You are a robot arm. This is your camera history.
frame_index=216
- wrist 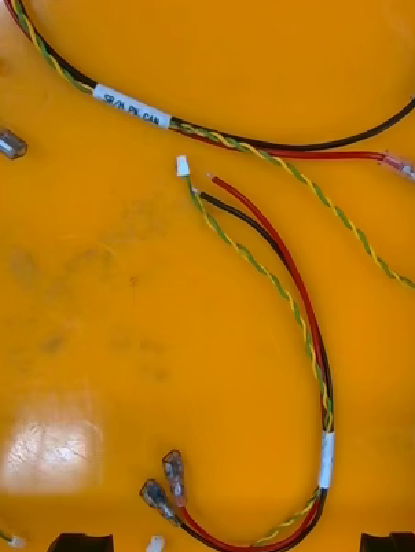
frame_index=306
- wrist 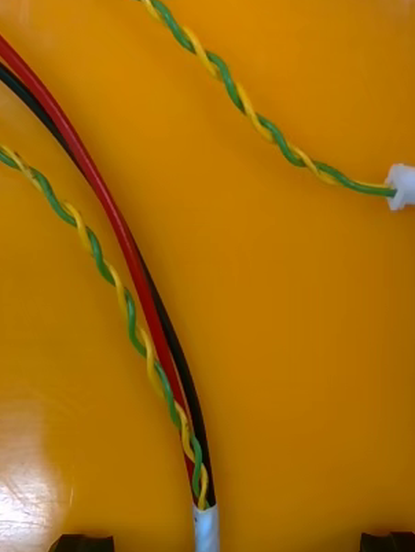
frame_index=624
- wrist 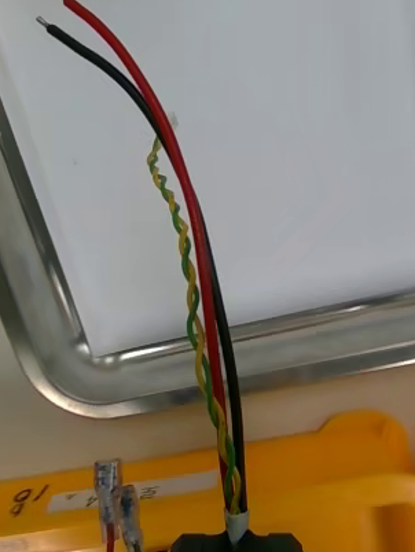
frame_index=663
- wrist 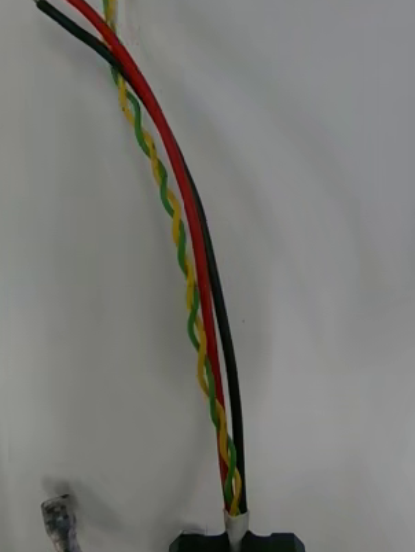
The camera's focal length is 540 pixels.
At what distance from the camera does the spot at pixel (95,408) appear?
about 13.4cm
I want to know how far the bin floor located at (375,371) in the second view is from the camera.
about 8.9cm
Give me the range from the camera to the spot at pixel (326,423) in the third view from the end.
about 9.2cm
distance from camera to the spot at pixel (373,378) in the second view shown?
about 8.9cm
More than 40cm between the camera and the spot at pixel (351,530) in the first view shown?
no
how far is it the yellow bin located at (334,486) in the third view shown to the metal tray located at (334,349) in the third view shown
about 6.2cm
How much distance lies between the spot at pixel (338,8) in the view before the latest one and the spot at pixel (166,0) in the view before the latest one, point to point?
about 7.4cm
